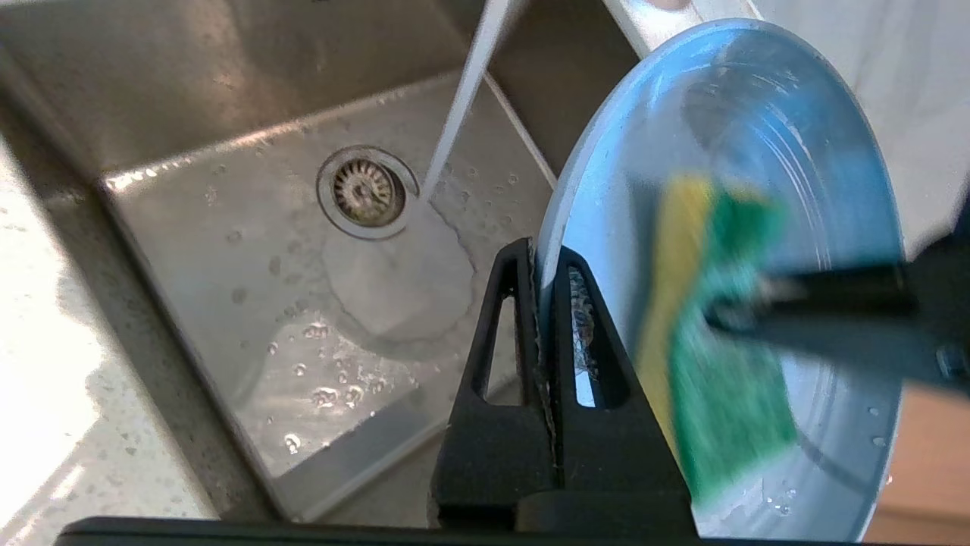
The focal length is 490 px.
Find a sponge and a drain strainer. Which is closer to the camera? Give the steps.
Sponge: pixel (708, 374), depth ≈ 18.2 cm
Drain strainer: pixel (365, 179), depth ≈ 55.0 cm
Depths: 18.2 < 55.0
Closer to the camera: sponge
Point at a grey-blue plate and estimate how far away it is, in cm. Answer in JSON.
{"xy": [732, 107], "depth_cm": 17.7}
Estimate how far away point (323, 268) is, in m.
0.506
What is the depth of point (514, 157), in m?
0.645
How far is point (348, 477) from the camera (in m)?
0.467
